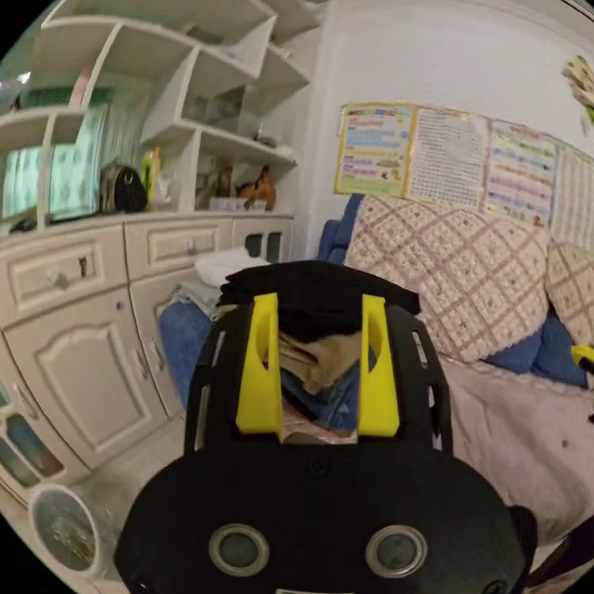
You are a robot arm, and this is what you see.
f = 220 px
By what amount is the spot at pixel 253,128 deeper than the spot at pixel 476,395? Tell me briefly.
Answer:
The spot at pixel 253,128 is farther by 80.0cm.
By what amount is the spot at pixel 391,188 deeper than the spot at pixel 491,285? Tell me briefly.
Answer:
The spot at pixel 391,188 is farther by 55.3cm.
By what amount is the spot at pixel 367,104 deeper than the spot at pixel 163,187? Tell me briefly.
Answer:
The spot at pixel 367,104 is farther by 41.8cm.
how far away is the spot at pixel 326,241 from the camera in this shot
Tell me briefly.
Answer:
About 131.3cm.
